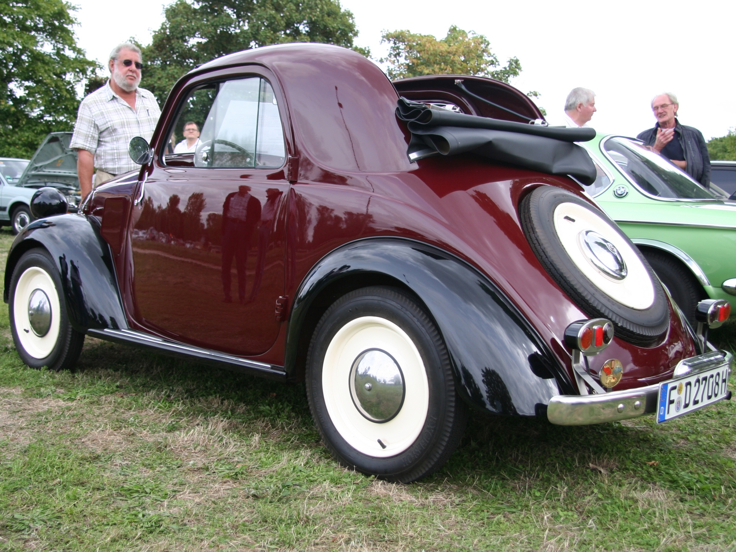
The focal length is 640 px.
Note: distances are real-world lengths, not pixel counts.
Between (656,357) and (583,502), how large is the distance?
2.02ft

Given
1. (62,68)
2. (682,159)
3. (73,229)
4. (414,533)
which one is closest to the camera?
(414,533)

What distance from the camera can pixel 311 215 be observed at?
2.76 meters

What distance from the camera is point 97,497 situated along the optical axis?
2.33 m

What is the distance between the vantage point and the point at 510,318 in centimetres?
228

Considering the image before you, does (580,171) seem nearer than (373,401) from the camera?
No

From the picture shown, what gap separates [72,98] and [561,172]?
106 ft

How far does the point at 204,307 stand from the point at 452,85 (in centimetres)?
197

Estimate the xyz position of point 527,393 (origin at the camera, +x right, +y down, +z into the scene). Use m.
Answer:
(0.54, 0.40, 2.17)

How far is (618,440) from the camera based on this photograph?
3.03 meters

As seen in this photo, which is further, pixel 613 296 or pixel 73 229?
pixel 73 229

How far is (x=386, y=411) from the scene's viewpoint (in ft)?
8.10

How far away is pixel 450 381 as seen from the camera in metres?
2.28

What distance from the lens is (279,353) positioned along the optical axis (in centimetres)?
283

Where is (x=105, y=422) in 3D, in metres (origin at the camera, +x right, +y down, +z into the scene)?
(-1.27, 0.71, 3.11)

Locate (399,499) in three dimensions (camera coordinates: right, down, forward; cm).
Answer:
(12, 82, 235)

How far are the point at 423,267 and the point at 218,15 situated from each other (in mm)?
25953

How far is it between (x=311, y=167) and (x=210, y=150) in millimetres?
774

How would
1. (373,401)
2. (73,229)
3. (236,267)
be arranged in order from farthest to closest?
(73,229) > (236,267) > (373,401)

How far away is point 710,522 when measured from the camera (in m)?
2.23

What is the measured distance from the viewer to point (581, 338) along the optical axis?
2176 mm

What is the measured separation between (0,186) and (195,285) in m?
12.9

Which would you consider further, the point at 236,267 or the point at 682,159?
the point at 682,159
